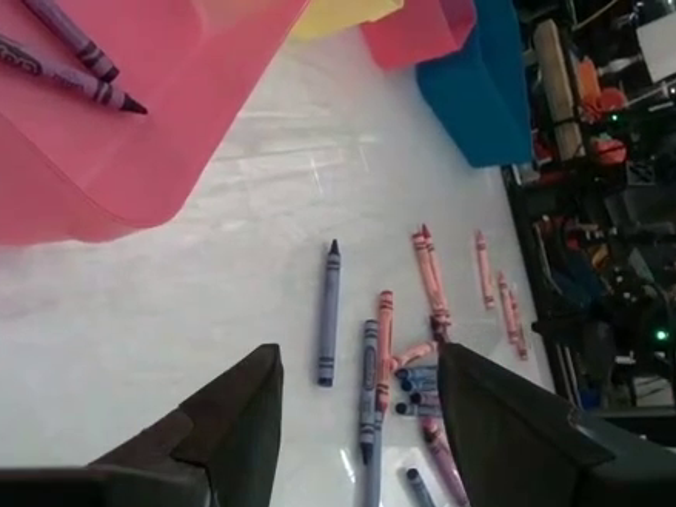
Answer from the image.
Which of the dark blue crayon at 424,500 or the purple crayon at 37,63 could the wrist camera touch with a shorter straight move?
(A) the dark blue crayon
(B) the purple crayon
B
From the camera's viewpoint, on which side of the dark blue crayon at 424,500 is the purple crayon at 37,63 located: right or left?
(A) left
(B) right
A
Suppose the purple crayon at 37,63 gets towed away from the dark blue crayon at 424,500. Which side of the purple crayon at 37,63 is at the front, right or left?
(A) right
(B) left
B
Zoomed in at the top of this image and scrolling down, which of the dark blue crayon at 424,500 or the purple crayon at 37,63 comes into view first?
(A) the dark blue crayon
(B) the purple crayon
B
